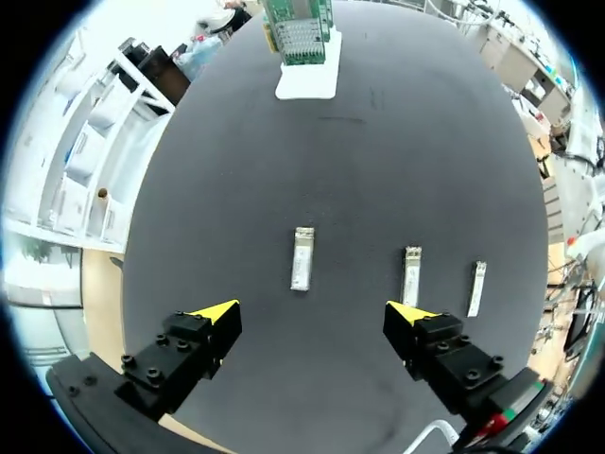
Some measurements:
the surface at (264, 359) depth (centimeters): 16.7
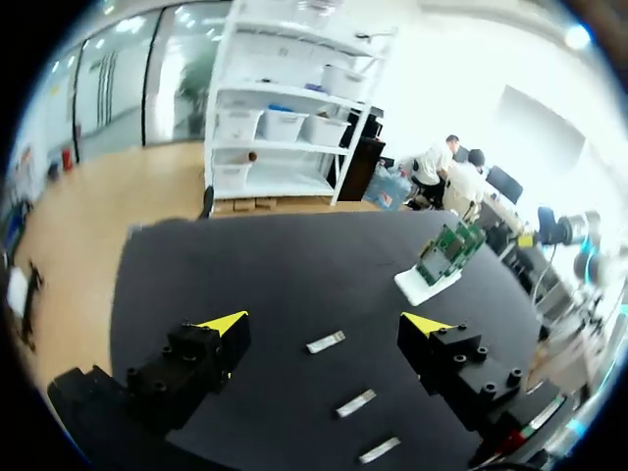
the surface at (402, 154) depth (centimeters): 253.6
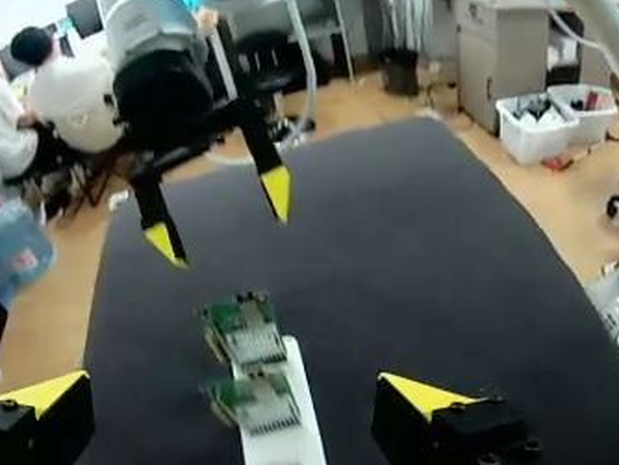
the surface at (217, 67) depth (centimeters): 220.1
